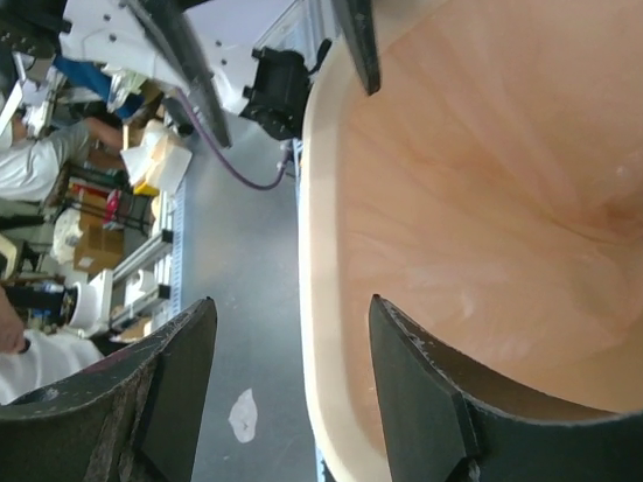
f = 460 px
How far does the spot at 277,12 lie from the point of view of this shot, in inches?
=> About 31.8 inches.
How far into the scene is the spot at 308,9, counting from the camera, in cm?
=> 74.9 centimetres, roughly.
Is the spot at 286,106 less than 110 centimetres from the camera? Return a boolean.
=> true
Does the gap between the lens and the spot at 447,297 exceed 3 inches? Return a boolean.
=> true
